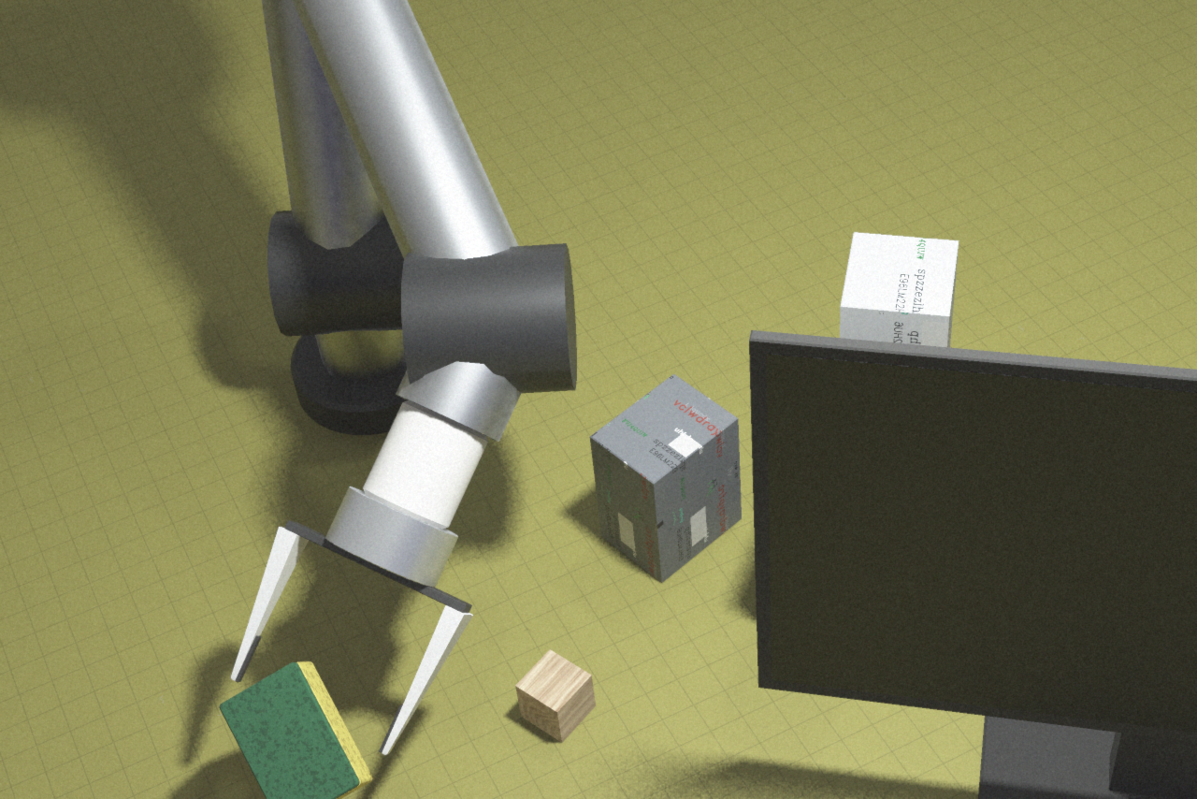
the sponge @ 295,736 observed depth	1.2 m
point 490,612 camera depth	1.4 m
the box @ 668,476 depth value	1.3 m
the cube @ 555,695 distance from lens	1.3 m
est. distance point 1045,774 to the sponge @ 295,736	0.5 m
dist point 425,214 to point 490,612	0.3 m
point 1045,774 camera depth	1.3 m
